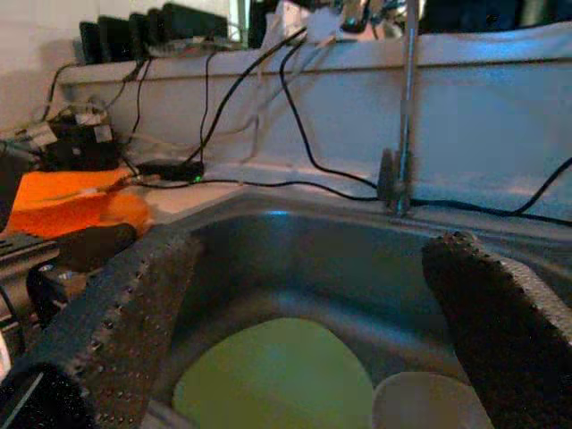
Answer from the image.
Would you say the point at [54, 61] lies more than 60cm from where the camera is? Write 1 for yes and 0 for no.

1

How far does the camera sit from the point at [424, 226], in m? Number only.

0.472

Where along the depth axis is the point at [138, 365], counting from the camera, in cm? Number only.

6.8

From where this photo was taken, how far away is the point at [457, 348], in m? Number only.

0.087

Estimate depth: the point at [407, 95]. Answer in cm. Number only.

45.2

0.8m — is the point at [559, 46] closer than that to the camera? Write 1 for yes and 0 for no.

1

